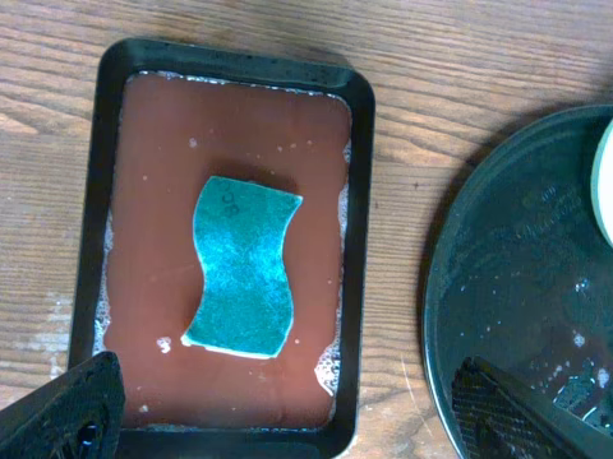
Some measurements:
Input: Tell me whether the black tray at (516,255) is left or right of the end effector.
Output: right
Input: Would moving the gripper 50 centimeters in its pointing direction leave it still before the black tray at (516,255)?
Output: no
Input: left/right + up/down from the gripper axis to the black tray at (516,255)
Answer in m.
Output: right 0.186 meters / down 0.096 meters
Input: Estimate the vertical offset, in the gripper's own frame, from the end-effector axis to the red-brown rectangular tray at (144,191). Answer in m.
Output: down 0.034 meters
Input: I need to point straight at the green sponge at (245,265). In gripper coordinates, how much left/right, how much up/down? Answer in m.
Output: left 0.030 meters / down 0.078 meters
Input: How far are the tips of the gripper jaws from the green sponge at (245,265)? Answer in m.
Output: 0.196 meters
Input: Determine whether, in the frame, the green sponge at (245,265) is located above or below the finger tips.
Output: above
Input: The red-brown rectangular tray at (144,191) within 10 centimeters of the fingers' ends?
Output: no
